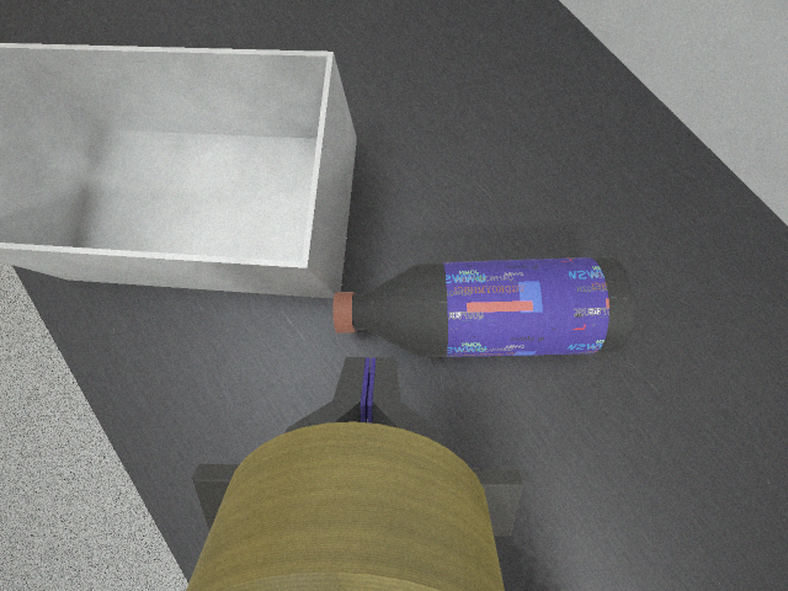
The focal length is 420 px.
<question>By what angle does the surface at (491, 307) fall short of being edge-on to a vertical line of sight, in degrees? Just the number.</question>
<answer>82</answer>
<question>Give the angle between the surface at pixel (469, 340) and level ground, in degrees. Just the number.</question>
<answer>47</answer>
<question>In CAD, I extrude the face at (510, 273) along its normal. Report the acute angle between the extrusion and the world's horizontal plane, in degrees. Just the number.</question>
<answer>57</answer>
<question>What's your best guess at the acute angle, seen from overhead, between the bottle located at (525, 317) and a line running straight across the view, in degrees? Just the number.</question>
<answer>1</answer>
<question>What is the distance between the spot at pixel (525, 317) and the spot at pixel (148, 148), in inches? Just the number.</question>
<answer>14</answer>
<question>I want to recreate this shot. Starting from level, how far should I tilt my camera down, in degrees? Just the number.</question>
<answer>79</answer>
